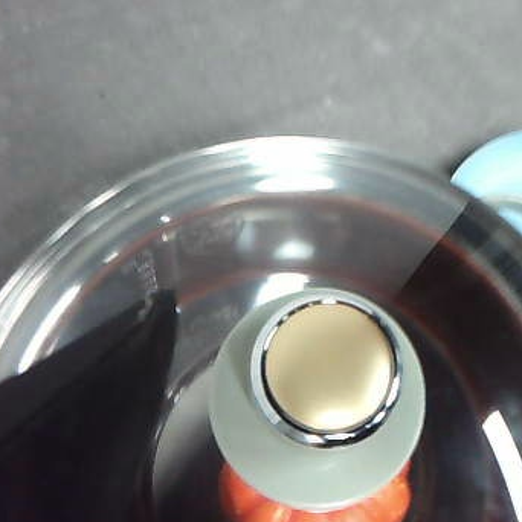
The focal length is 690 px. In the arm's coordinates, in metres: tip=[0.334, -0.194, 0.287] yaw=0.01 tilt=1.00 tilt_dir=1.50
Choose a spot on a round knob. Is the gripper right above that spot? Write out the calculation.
Round knob: pixel (325, 371)
Where the gripper would land: (326, 431)
Offset right in the picture ≈ -0.001 m
Offset up in the picture ≈ 0.016 m
Picture right, in the arm's axes = (cos(yaw), sin(yaw)) = (cos(0.01), sin(0.01)) = (1.000, 0.010)
Picture up, in the arm's axes = (-sin(yaw), cos(yaw)) = (-0.010, 1.000)
Move = offset right * picture right + offset up * picture up = -0.001 * (1.000, 0.010) + 0.016 * (-0.010, 1.000) = (-0.001, 0.016) m
Target = tip + move = (0.334, -0.194) + (-0.001, 0.016) = (0.333, -0.178) m
Length of the move = sqrt((-0.001)^2 + 0.016^2) = 0.016 m
Lined up (within 0.02 m)? 0.016 < 0.02, so yes
